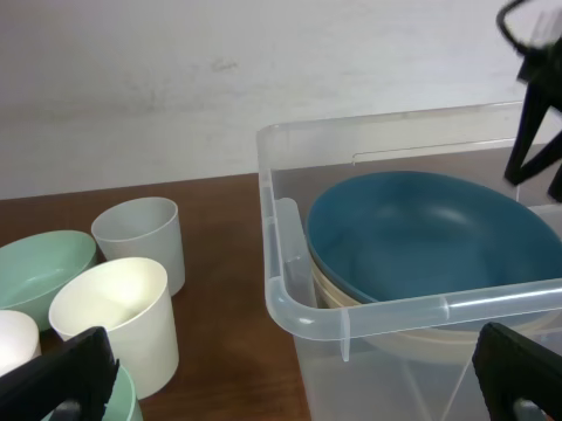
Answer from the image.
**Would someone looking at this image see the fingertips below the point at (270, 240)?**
yes

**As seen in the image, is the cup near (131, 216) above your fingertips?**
yes

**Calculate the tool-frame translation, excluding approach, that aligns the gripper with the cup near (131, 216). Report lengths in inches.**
6.4in to the left and 3.8in down

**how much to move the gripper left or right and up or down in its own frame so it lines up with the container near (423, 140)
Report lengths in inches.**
5.1in to the right and 1.4in down

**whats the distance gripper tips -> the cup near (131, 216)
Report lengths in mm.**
321mm

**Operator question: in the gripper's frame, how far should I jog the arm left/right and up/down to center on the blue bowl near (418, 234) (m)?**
0.118m to the right and 0.113m down

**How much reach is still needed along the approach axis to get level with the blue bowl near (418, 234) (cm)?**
25.6cm

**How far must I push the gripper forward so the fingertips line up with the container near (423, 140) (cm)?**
32.0cm

